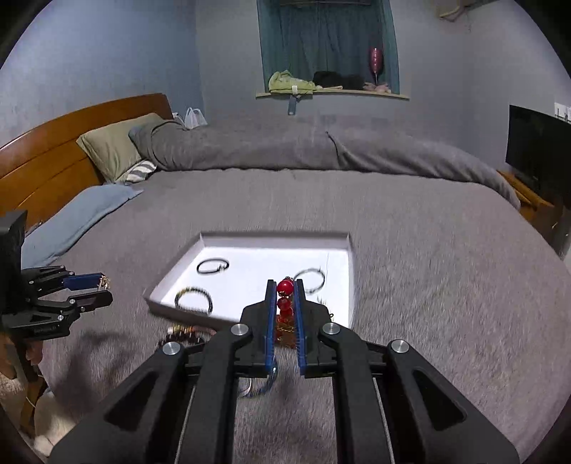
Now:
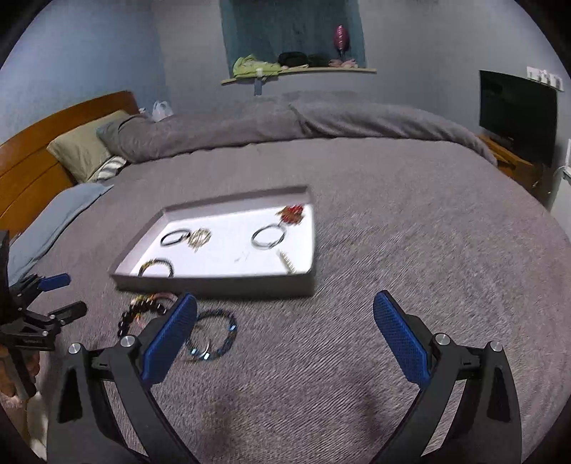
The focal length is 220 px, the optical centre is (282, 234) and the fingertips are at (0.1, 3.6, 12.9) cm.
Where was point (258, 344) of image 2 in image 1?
[298, 387]
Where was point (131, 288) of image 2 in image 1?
[167, 315]
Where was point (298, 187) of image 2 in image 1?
[339, 233]
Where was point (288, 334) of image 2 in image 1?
[325, 380]
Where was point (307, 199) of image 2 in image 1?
[347, 246]
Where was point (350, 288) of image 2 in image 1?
[381, 341]
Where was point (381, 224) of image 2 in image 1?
[412, 277]
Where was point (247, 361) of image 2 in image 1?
[287, 400]
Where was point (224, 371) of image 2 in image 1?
[265, 409]
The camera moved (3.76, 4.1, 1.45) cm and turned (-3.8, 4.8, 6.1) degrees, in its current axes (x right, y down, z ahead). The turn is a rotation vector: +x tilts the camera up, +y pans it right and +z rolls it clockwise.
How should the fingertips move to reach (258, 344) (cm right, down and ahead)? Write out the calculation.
In image 1: (298, 387)
Lens distortion: too large to triangulate
Estimated depth ≈ 17.9 cm
Right of the camera ≈ -2.1 cm
Down from the camera ≈ 10.0 cm
Offset = (right, down, depth) - fingertips = (-2.1, 10.0, 17.9) - (0.1, 3.6, 12.9) = (-2.2, 6.4, 5.0) cm
Between the fingers? no
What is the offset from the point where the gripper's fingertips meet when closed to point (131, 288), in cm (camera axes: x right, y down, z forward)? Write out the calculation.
In image 1: (167, 315)
Lens distortion: too large to triangulate
Estimated depth ≈ 25.0 cm
Right of the camera ≈ -21.4 cm
Down from the camera ≈ 7.7 cm
Offset = (right, down, depth) - fingertips = (-21.4, 7.7, 25.0) - (0.1, 3.6, 12.9) = (-21.5, 4.1, 12.1) cm
Between the fingers? no
